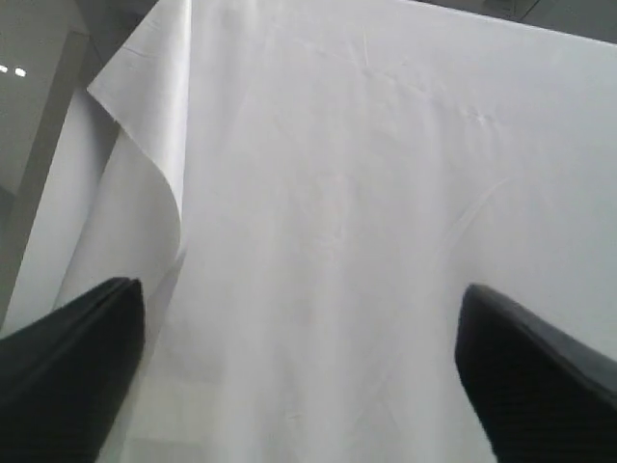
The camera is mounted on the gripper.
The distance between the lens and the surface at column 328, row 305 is 33.2cm.
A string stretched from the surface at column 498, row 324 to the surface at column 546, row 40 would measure 43.7cm.
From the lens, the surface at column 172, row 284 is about 31.7cm away.
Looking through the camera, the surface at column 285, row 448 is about 29.8cm away.
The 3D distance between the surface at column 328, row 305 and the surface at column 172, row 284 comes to 10.7cm.
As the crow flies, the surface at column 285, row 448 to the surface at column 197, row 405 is 6.1cm.
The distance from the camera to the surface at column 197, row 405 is 29.9cm.
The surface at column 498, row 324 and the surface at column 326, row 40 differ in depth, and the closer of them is the surface at column 498, row 324.
